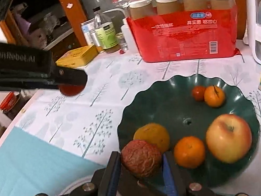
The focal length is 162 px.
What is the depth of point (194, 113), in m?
0.29
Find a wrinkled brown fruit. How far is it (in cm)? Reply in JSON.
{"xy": [142, 161], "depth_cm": 11.2}
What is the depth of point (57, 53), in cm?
137.8
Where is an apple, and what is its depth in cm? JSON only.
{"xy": [229, 138], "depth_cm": 17.5}
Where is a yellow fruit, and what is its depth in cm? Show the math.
Location: (152, 136)
Edges: (139, 128), (169, 143)
Size in the image = √((169 − 139)² + (143 − 128)²) = 34 px
Physical size ≈ 5.0 cm
Depth = focal length × physical size / size in the image = 162 × 5.0 / 34 = 23.8 cm
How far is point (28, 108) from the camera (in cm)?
52.0
